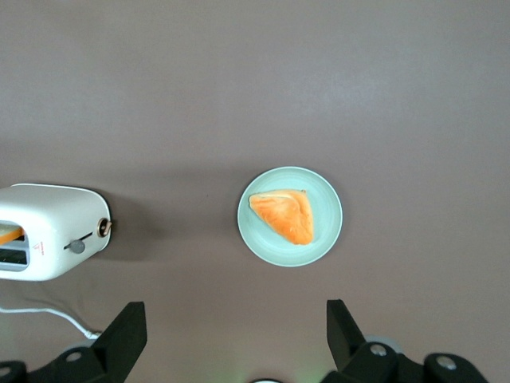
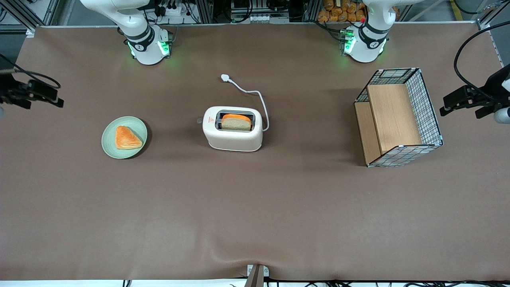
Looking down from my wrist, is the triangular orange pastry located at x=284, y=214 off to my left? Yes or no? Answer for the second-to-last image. No
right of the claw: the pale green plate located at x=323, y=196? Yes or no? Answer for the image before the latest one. Yes
